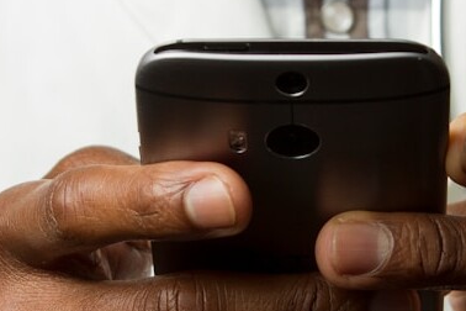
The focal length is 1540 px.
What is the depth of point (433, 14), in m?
0.528
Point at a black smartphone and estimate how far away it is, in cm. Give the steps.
Position in the image: (298, 138)
Edge pixels: (141, 131), (446, 143)
Apparent span = sqrt((446 - 141)^2 + (143 - 131)^2) = 305 px
True span: about 7.0 cm
Distance from the camera = focal length * true span / apparent span = 1540 * 7.0 / 305 = 35.3 cm
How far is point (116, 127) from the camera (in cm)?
52.6
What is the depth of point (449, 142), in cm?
35.9
